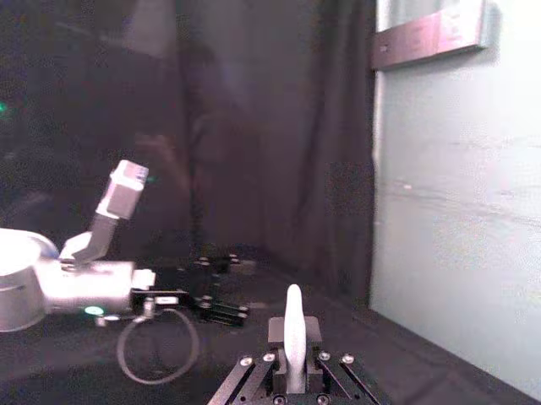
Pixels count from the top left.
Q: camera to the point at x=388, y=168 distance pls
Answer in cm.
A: 90.7 cm, roughly.
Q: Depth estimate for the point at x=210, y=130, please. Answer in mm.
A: 845 mm from the camera.
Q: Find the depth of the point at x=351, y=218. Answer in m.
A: Its depth is about 0.934 m.
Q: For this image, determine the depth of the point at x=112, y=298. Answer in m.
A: It's roughly 0.365 m from the lens.
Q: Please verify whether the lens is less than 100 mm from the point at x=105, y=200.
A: No.
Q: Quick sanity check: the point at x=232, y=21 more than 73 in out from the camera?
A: No.
